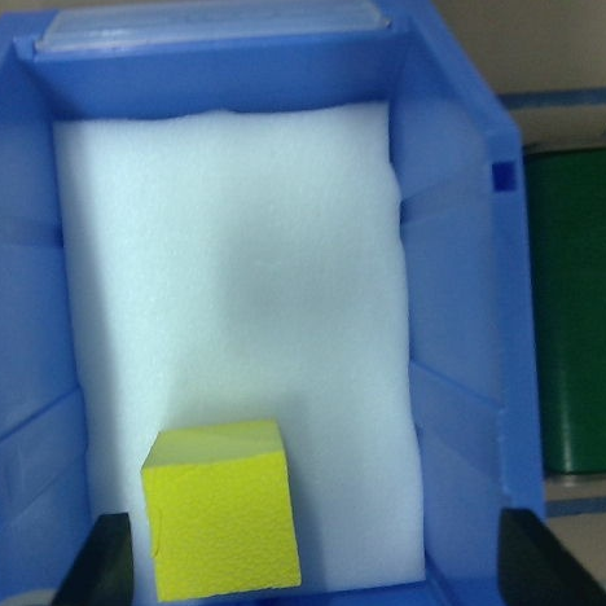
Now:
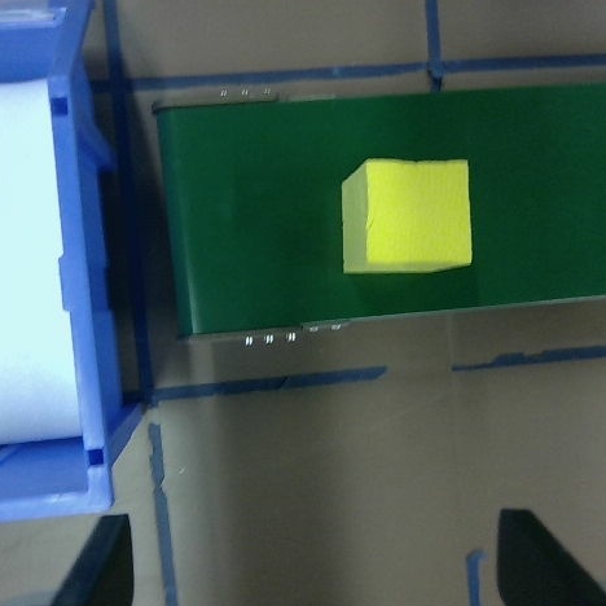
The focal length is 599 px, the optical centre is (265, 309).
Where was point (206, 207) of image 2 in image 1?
[597, 296]
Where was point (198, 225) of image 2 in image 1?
[585, 321]
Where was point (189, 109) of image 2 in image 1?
[581, 155]
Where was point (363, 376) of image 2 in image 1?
out of view
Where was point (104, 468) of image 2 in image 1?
out of view
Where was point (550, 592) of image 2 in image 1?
on the gripper
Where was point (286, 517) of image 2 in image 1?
out of view
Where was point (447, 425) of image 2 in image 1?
out of view
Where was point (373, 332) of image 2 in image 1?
out of view
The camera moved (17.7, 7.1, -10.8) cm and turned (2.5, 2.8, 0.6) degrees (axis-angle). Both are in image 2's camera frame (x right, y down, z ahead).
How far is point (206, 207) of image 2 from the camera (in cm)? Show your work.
Same point in image 1: (597, 296)
Lens distortion: small
Corrected for the turn = (597, 296) rotated by (-2.5, -2.8, -0.6) degrees = (560, 319)
Parallax in x = 560 - 206 = 354 px
Pixels from centre = 560 - 265 = 295 px
Depth = (focal length * move right - pixels from centre * move ahead) / parallax = (599 * 17.7 - 295 * (-10.8)) / 354 = (10602.3 - (-3186)) / 354 = 13788.3 / 354 = 38.9 cm
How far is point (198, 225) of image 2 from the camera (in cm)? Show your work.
Same point in image 1: (585, 321)
Lens distortion: small
Corrected for the turn = (585, 321) rotated by (-2.5, -2.8, -0.6) degrees = (549, 343)
Parallax in x = 549 - 198 = 351 px
Pixels from centre = 549 - 265 = 284 px
Depth = (focal length * move right - pixels from centre * move ahead) / parallax = (599 * 17.7 - 284 * (-10.8)) / 351 = (10602.3 - (-3067.2)) / 351 = 13669.5 / 351 = 38.9 cm
